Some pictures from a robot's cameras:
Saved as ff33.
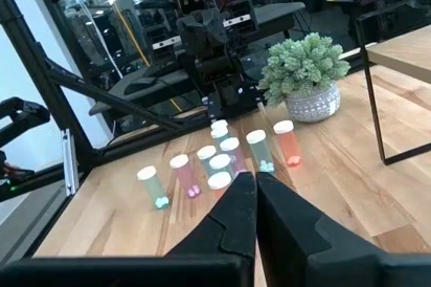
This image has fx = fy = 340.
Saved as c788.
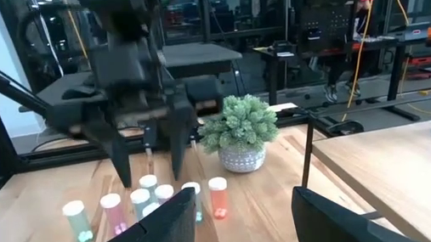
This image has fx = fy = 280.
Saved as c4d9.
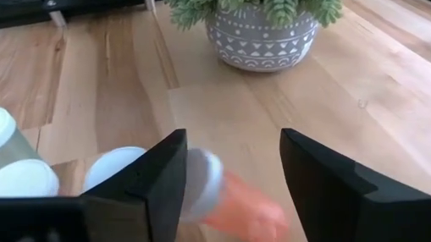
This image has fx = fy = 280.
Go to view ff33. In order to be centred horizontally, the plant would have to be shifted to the left.
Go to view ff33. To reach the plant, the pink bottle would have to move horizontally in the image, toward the right.
